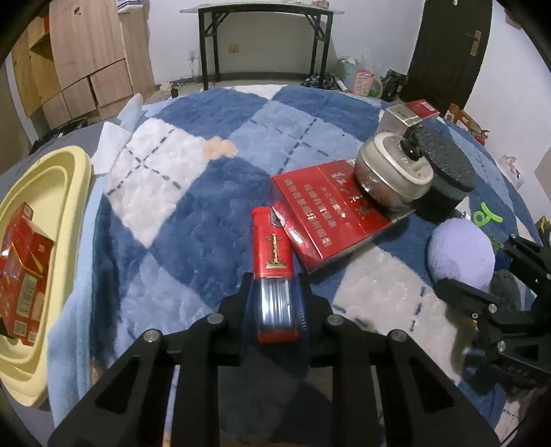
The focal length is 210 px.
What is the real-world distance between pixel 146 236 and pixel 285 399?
133 millimetres

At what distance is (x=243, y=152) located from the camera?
0.17 m

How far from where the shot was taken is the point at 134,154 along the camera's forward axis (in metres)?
0.17

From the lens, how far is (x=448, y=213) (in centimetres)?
13.0

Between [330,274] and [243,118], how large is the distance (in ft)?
0.54

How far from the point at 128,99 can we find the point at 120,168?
167.8 centimetres

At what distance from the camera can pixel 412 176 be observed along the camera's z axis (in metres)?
0.09

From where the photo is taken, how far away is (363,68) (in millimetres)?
1428

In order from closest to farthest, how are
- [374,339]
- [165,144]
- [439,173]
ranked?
1. [374,339]
2. [439,173]
3. [165,144]

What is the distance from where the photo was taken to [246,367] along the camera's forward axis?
9.4 centimetres

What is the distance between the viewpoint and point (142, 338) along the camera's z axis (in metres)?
0.06

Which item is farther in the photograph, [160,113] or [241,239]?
[160,113]

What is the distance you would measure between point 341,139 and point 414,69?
2260 mm

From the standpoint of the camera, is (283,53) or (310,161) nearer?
(310,161)

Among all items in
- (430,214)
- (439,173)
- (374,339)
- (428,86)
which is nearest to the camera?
(374,339)

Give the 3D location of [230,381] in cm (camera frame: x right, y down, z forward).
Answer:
(-2.2, 8.2, 8.9)

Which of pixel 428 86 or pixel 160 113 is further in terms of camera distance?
pixel 428 86

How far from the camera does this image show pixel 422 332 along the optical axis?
10.0cm

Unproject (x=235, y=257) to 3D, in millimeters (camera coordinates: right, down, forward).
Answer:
(-22, 19, 125)

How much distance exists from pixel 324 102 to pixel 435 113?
130mm

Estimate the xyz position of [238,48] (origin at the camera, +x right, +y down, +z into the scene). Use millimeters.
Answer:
(-278, -1504, 1327)

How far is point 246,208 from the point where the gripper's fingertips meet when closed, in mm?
50

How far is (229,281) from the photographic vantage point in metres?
0.12

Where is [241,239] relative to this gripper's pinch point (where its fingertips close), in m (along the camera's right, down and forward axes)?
(-0.018, -0.026, 0.000)

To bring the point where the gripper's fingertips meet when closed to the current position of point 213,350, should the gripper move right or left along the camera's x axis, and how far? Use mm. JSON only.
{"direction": "left", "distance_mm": 20}

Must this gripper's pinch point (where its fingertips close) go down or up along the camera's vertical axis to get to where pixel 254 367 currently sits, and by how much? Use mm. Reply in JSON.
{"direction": "down", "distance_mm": 40}

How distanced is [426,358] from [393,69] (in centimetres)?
239.8
